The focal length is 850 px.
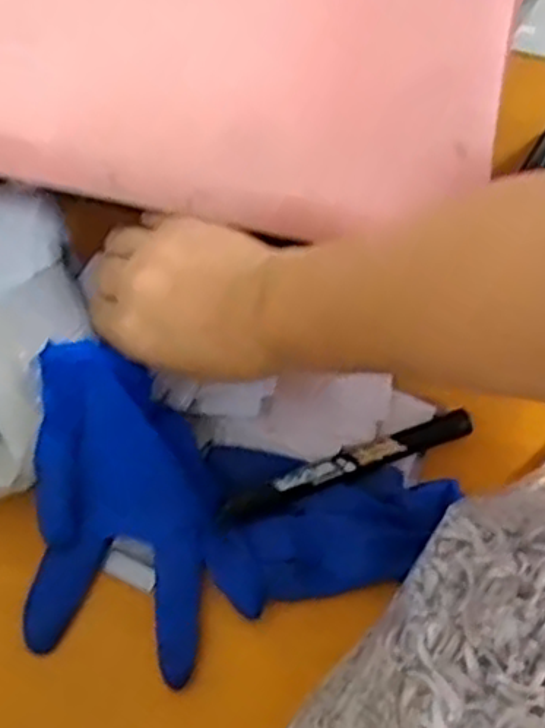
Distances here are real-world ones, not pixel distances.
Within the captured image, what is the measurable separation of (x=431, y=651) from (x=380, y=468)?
0.151 m

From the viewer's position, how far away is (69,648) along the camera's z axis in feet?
1.428

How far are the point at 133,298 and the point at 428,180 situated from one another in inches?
5.97

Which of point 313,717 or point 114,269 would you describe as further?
point 114,269

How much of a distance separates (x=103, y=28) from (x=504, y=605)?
34.7cm

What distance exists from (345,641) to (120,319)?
7.79 inches

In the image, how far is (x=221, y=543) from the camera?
0.437m

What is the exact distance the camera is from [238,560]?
0.436 metres

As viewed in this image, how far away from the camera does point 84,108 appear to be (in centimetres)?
44.5

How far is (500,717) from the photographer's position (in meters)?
0.294

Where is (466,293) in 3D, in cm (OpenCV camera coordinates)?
(6.4, -2.2, 28.0)

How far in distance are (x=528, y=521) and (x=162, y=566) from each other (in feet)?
0.618

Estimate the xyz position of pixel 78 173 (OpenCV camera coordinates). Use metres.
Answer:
(-0.091, -0.088, 0.432)

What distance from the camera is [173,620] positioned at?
1.412 ft

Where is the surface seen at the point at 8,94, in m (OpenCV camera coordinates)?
(-0.126, -0.127, 0.448)

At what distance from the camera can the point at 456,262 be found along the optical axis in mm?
279

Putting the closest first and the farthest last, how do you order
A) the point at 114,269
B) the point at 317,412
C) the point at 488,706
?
the point at 488,706 → the point at 114,269 → the point at 317,412

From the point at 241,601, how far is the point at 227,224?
18.9 centimetres

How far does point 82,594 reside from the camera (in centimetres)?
44.4

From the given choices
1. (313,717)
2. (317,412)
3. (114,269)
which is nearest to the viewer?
(313,717)

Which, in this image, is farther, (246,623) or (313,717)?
(246,623)

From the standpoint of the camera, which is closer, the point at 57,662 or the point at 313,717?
the point at 313,717

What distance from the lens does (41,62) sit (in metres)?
0.458
